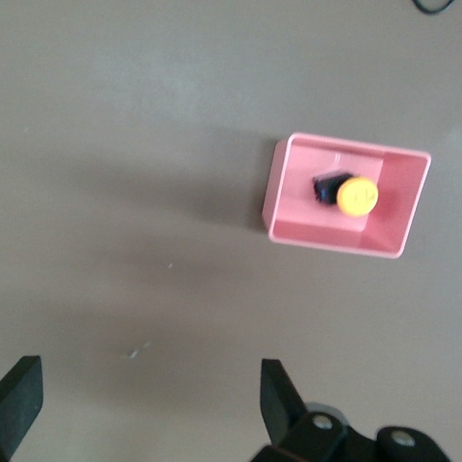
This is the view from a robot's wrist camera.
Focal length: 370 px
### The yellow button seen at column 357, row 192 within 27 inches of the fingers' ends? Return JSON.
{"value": true}

